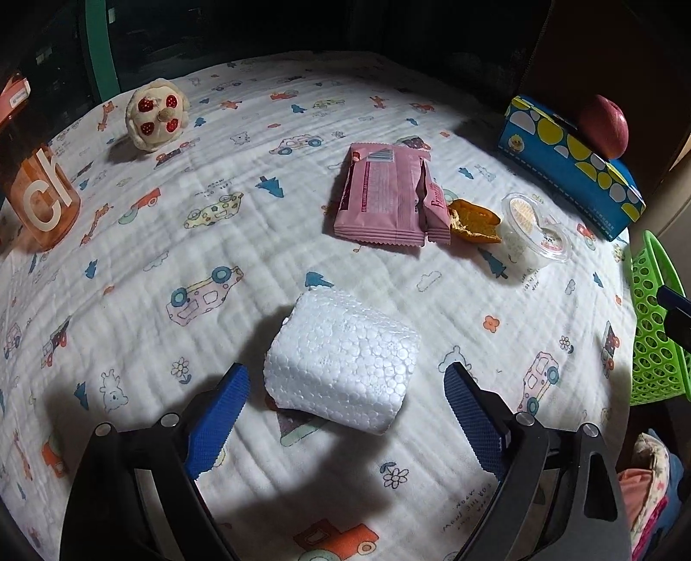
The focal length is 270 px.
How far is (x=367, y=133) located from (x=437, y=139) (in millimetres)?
86

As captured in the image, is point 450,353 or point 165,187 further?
point 165,187

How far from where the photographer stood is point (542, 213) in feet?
0.575

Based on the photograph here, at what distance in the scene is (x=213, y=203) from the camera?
0.180 meters

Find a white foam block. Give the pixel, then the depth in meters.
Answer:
(341, 360), 0.108 meters

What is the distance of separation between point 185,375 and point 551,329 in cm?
24.5

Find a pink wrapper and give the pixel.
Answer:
(382, 194)

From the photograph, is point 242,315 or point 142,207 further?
point 142,207

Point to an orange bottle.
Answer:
(37,190)

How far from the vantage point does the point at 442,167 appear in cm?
23.1

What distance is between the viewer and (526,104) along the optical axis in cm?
20.0

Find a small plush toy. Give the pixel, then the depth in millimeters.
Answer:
(156, 115), 176 millimeters

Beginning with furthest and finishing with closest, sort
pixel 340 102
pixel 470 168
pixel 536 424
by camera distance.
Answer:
1. pixel 340 102
2. pixel 470 168
3. pixel 536 424

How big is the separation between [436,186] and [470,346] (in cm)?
11.4

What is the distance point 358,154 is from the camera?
21.2 centimetres

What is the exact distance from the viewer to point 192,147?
0.718 feet

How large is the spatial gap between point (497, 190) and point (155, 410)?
13.03 inches

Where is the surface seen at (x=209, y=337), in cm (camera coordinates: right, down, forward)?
(-7.5, 2.4, 13.2)

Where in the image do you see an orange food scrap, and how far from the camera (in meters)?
(475, 221), 0.178 meters

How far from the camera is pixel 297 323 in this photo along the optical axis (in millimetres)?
114

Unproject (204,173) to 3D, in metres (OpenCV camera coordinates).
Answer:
(-0.126, -0.108, 0.197)

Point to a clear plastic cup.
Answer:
(536, 233)

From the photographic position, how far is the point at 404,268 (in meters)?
0.167
